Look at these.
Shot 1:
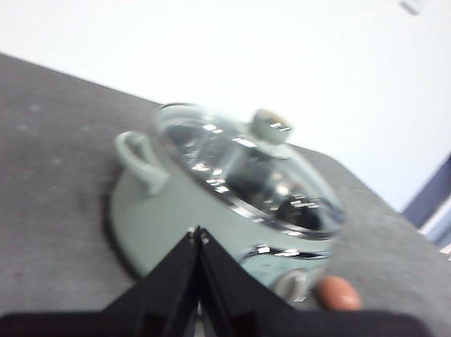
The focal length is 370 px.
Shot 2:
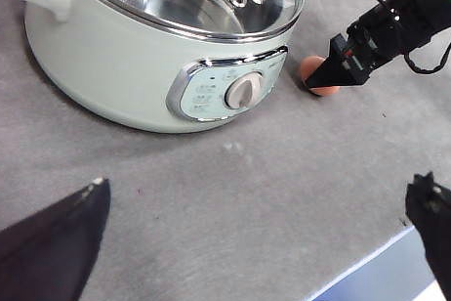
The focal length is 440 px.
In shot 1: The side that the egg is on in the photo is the right.
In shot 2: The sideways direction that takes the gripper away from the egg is left.
